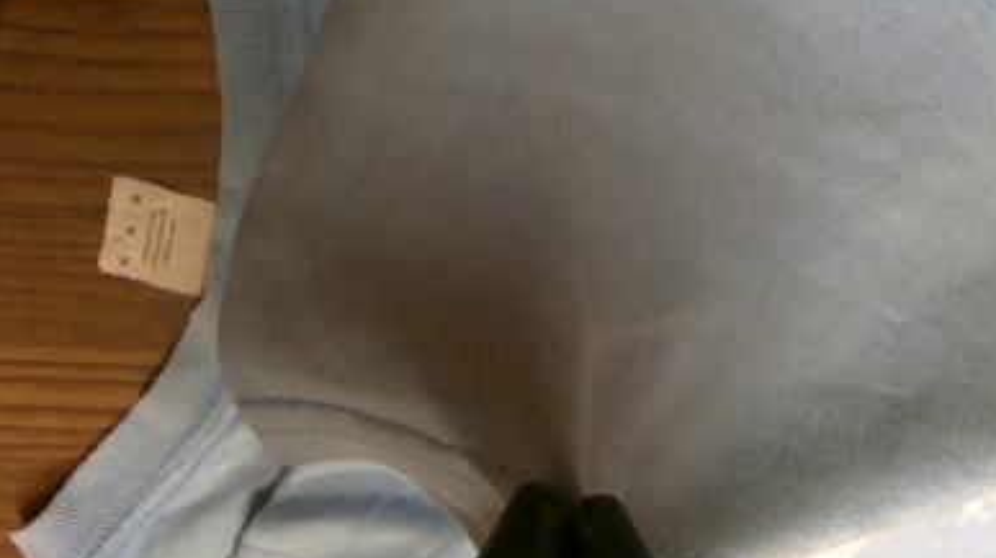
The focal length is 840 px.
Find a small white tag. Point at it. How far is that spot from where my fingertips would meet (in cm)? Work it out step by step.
Where the fingertips would meet: at (567, 526), depth ≈ 9.5 cm
Small white tag: at (155, 237), depth ≈ 19.7 cm
Ahead = object depth - fingertip depth = 19.7 - 9.5 = 10.2 cm
Right of the fingertips ≈ -9.8 cm
Down from the fingertips ≈ -3.2 cm
Straight-line distance = √(ahead² + right² + down²) = √(10.2² + (-9.8)² + (-3.2)²) = 14.5 cm
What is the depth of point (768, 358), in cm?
22.0
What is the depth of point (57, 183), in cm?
18.9
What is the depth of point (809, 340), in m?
0.220
